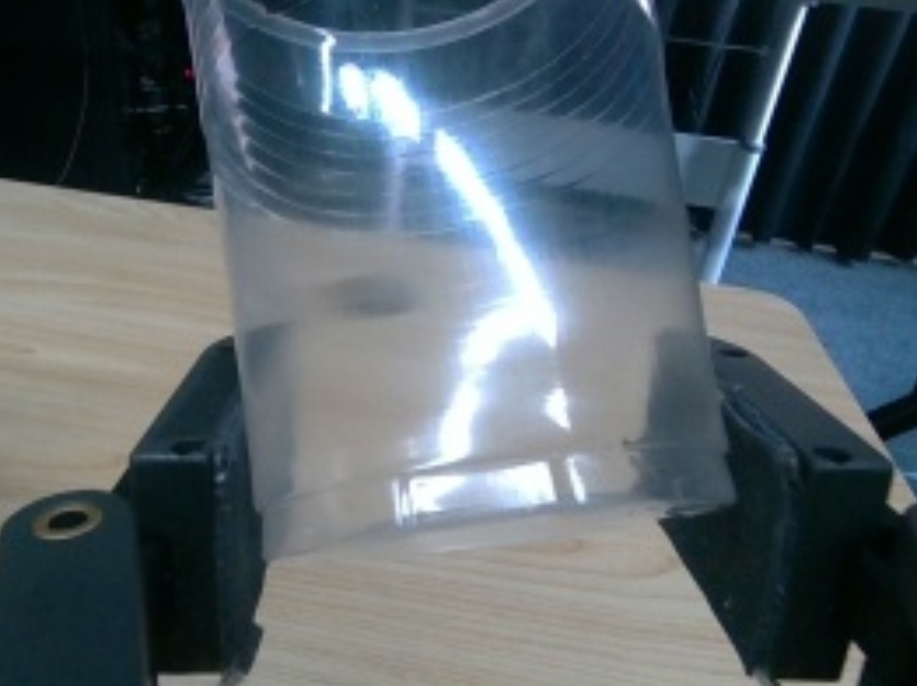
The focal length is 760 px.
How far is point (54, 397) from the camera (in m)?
0.32
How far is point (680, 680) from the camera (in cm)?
22.9
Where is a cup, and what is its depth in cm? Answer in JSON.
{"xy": [442, 246], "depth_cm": 7.4}
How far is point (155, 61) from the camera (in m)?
1.84
